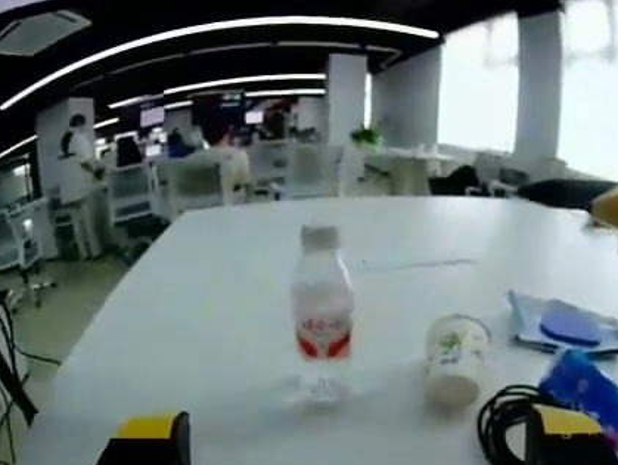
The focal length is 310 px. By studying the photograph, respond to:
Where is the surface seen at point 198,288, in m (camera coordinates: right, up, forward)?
(-0.200, -0.094, 0.531)

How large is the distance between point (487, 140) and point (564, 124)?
1.210m

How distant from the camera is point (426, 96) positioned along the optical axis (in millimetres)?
4311

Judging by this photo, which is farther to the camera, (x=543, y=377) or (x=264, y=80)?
(x=264, y=80)

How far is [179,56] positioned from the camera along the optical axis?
4.314 m

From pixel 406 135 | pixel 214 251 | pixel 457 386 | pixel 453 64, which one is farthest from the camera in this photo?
pixel 406 135

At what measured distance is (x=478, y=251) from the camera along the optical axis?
0.634 m

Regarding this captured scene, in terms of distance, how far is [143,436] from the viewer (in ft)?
0.245

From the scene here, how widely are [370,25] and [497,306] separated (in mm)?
4387

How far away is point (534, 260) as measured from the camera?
58.5 cm

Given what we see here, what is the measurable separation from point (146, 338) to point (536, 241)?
3.038ft

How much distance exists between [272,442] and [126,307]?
0.380 m

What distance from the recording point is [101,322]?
0.430 metres

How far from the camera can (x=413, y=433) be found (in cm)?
23.0

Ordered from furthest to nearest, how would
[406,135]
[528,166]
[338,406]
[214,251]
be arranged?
[406,135] > [528,166] > [214,251] > [338,406]

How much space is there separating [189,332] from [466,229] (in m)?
0.734

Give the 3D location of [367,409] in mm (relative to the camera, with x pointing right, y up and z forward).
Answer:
(55, -171, 265)

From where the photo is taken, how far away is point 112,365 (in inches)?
13.16

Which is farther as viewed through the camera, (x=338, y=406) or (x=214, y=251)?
(x=214, y=251)

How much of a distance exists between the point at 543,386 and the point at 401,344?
0.185 meters

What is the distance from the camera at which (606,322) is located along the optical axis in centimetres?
31.6

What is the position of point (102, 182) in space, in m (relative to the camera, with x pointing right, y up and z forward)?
(-2.138, 0.598, 2.702)

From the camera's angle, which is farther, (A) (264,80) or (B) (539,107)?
(A) (264,80)
